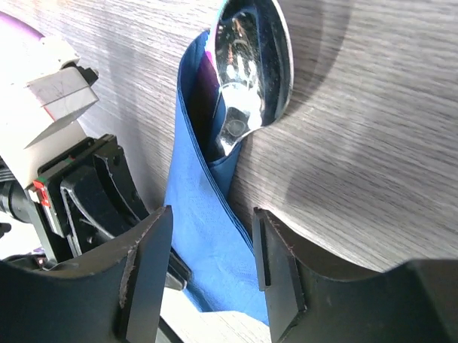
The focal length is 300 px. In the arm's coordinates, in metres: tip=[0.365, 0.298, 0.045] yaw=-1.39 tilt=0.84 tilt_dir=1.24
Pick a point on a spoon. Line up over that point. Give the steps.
Spoon: pixel (252, 62)
Where the gripper would land: (249, 194)
Gap right in the image ~ 0.011 m
Gap up in the image ~ 0.073 m
Image right, in the arm's axes = (cos(yaw), sin(yaw)) = (cos(-1.39), sin(-1.39)) = (0.180, -0.984)
Image up, in the arm's axes = (-sin(yaw), cos(yaw)) = (0.984, 0.180)
Move = gap right * image right + gap up * image up = 0.011 * (0.180, -0.984) + 0.073 * (0.984, 0.180) = (0.074, 0.002) m
Goal = tip + move = (0.365, 0.298) + (0.074, 0.002) = (0.439, 0.300) m
Distance to move = sqrt(0.074**2 + 0.002**2) = 0.074 m
Lined up before the move (within 0.02 m)? 0.074 >= 0.02, so no
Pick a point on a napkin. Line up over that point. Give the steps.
Napkin: pixel (211, 241)
Where the gripper would land: (249, 194)
Gap right in the image ~ -0.021 m
Gap up in the image ~ -0.040 m
Image right, in the arm's axes = (cos(yaw), sin(yaw)) = (cos(-1.39), sin(-1.39)) = (0.180, -0.984)
Image up, in the arm's axes = (-sin(yaw), cos(yaw)) = (0.984, 0.180)
Move = gap right * image right + gap up * image up = -0.021 * (0.180, -0.984) + (-0.040) * (0.984, 0.180) = (-0.043, 0.013) m
Goal = tip + move = (0.365, 0.298) + (-0.043, 0.013) = (0.322, 0.311) m
Distance to move = sqrt((-0.043)**2 + 0.013**2) = 0.045 m
Lined up before the move (within 0.02 m)? 0.045 >= 0.02, so no
